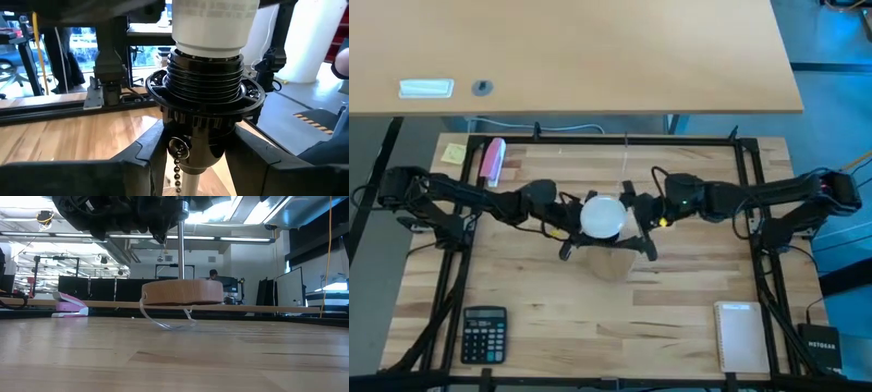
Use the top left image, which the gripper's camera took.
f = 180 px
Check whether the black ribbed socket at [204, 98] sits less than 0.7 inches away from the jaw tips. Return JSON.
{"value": false}
